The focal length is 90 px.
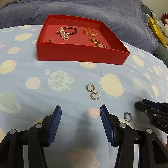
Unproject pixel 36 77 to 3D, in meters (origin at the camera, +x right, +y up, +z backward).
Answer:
(-0.096, 0.014, -0.170)

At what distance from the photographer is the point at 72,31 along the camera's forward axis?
320mm

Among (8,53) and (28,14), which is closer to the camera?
(8,53)

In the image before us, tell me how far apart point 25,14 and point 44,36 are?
613 mm

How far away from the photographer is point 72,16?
1.028ft

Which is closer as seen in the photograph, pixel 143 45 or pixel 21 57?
pixel 21 57

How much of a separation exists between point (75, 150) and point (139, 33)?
1.114m

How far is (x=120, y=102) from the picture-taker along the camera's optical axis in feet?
0.632

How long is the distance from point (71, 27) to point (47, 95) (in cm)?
30.2

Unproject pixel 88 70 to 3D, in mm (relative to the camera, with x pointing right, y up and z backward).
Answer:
(10, 31, -217)

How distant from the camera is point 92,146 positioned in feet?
0.417

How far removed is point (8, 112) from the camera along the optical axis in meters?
0.114

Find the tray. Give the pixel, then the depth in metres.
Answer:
(80, 54), 0.208 metres

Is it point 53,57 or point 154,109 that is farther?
point 53,57

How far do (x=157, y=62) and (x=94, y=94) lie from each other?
0.522 m

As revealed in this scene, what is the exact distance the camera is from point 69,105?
6.21 inches

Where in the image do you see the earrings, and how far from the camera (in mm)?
(93, 91), 189 mm

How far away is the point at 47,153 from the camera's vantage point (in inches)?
4.05

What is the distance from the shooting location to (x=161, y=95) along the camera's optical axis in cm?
26.2
